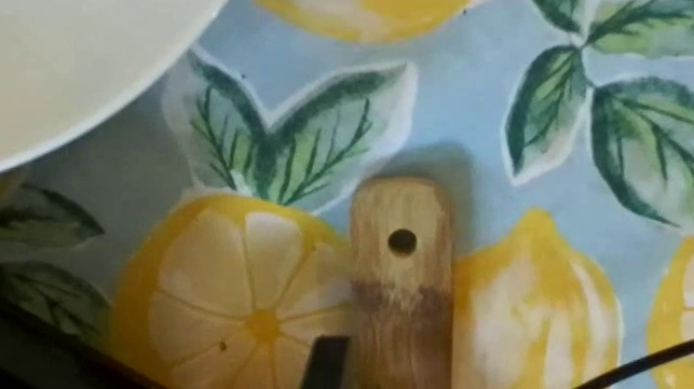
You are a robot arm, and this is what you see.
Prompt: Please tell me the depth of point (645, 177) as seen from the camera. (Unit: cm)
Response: 20.4

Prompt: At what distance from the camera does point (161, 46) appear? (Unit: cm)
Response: 16.9

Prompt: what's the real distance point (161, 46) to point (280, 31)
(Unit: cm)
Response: 3.6

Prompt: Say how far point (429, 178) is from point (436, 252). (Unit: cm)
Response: 1.9

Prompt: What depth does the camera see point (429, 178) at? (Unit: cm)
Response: 20.4

